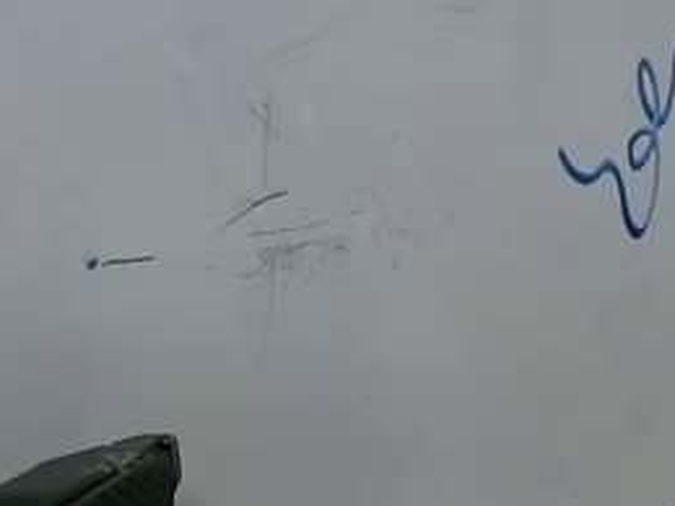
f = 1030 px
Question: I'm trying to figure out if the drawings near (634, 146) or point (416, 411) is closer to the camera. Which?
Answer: point (416, 411)

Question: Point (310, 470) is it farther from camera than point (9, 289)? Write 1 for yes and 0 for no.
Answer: 1

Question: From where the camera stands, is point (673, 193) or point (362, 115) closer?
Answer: point (362, 115)

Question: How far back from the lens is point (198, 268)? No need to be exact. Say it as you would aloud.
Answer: twelve centimetres

